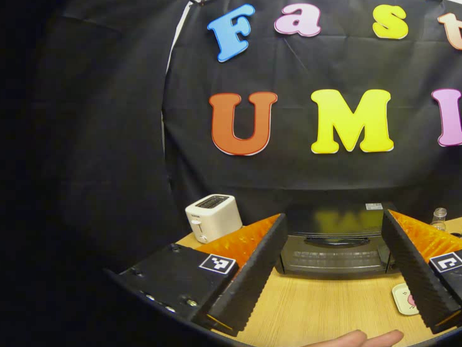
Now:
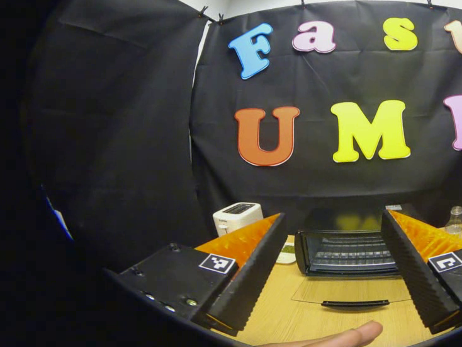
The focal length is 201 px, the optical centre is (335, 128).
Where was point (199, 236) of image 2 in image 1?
[176, 233]
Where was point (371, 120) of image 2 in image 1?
[353, 110]
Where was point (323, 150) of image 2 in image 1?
[300, 140]
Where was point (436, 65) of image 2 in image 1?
[426, 56]
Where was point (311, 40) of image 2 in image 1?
[295, 22]
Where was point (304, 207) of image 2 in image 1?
[280, 201]
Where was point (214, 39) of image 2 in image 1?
[194, 20]
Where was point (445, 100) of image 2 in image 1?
[433, 93]
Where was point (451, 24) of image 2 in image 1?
[445, 16]
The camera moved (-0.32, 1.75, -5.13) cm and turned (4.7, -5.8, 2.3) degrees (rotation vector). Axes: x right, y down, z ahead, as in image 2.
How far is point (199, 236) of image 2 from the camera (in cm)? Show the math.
In image 1: (176, 233)
Lens distortion: too large to triangulate
Depth by eye ≈ 68.7 cm
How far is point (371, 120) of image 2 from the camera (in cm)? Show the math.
In image 1: (353, 110)
Lens distortion: small
Corrected for the turn = (353, 110) rotated by (-4.7, 5.8, -2.3) degrees = (373, 125)
Shift in y = 125 - 120 = 5 px, too small to triangulate
Depth by eye ≈ 84.2 cm
